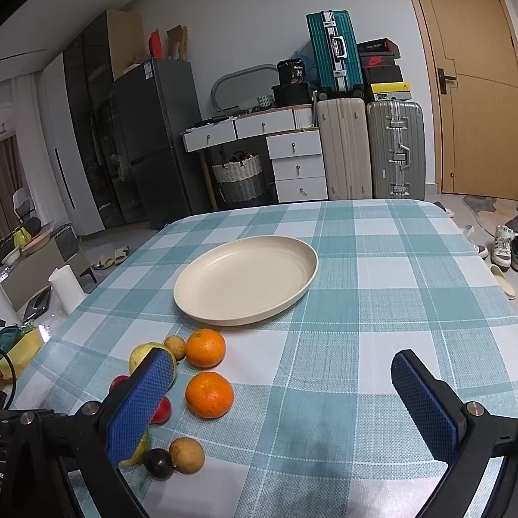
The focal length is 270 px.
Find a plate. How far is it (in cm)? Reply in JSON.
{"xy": [247, 280], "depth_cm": 42.6}
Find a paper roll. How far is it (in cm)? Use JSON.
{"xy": [63, 280], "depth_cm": 57.1}
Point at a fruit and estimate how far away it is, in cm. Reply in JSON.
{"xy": [209, 395], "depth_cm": 22.3}
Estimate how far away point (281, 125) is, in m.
1.77
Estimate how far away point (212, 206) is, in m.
2.41
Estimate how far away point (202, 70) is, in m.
1.91
